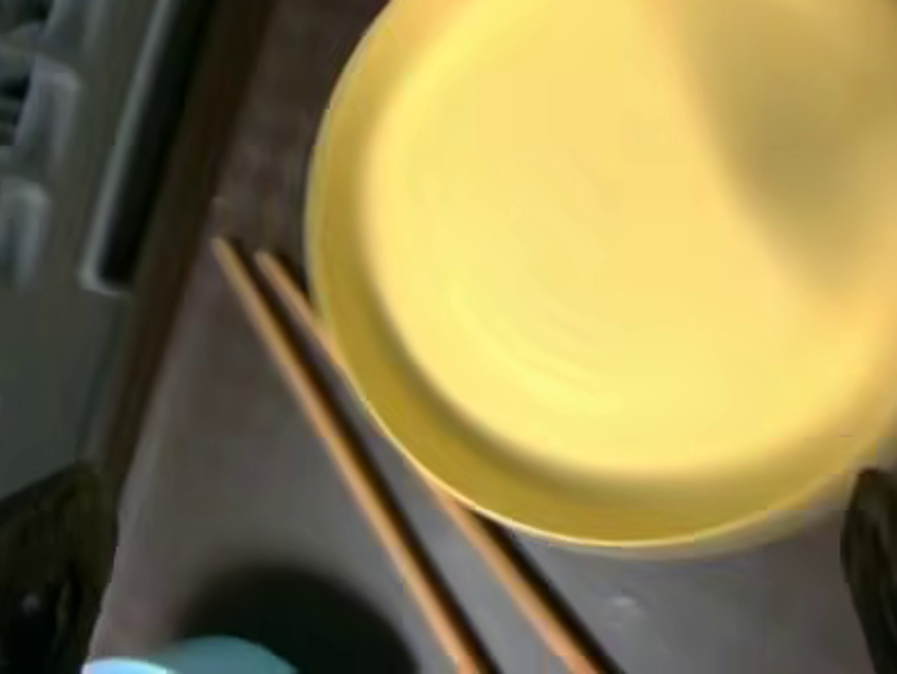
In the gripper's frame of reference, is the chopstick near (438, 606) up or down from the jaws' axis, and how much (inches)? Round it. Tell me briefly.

Move 5 inches down.

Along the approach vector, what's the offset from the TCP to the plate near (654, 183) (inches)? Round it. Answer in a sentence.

The gripper's remaining advance to be level with the plate near (654, 183) is 5 inches.

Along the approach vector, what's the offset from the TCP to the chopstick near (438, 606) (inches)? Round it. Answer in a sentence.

The gripper's remaining advance to be level with the chopstick near (438, 606) is 4 inches.

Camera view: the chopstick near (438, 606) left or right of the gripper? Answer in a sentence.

Compared with the jaws, the chopstick near (438, 606) is off to the left.

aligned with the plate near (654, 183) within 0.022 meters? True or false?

false

